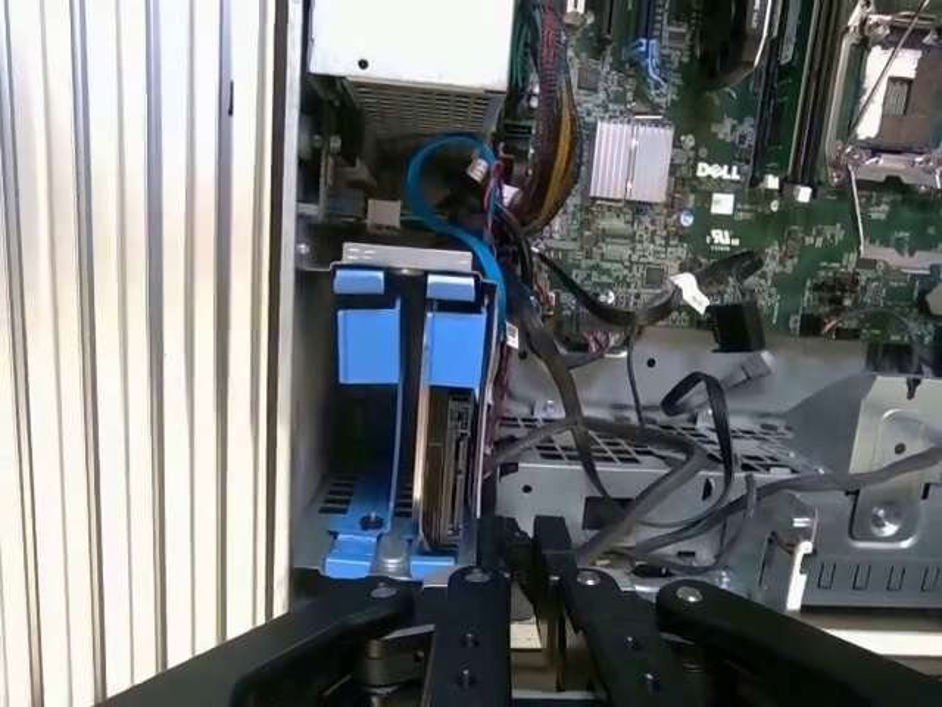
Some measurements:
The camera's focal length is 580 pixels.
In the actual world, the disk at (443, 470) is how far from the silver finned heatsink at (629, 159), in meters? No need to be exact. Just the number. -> 0.21
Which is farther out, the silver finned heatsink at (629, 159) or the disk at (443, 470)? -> silver finned heatsink
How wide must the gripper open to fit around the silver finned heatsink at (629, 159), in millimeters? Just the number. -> 43
